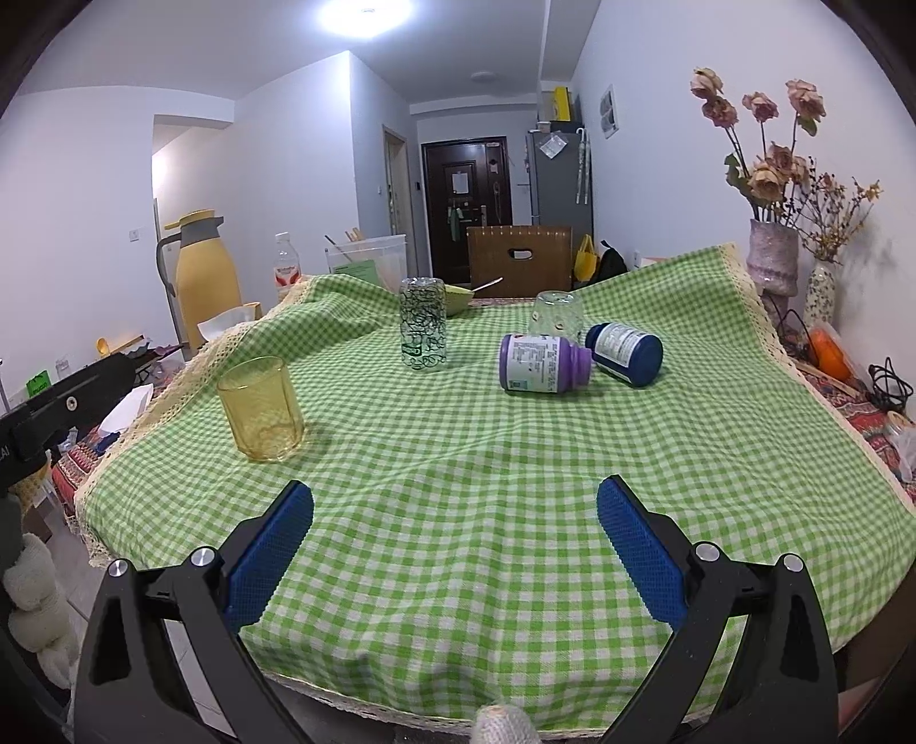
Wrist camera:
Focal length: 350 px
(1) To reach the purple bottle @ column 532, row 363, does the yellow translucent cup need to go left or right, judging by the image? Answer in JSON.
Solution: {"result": "right"}
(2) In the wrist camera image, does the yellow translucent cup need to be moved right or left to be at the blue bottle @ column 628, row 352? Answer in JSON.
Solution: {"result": "right"}
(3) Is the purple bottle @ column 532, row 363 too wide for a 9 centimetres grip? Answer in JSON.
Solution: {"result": false}
